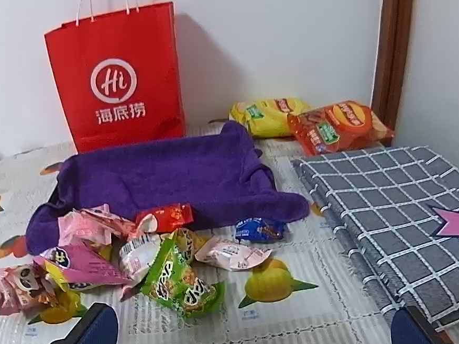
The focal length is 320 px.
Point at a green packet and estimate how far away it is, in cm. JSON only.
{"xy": [171, 284], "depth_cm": 29.1}
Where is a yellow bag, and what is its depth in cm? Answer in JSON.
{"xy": [264, 118], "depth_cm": 59.3}
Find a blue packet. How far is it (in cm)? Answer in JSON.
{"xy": [258, 229], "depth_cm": 38.0}
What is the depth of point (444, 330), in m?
0.280
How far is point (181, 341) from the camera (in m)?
0.283
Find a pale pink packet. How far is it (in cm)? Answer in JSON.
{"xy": [223, 253], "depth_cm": 35.1}
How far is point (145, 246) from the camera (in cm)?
34.1
